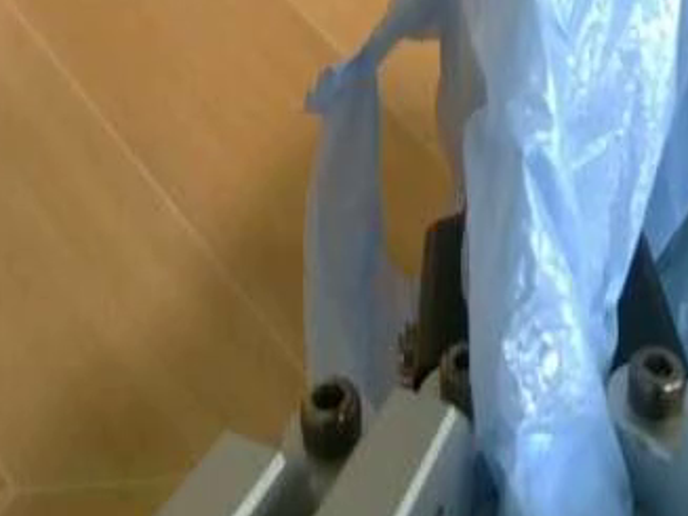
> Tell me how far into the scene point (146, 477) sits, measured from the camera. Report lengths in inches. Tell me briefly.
Somewhere near 16 inches.
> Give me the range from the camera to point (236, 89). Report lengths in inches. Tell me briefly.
Roughly 19 inches.
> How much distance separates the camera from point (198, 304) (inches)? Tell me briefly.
17 inches, roughly.
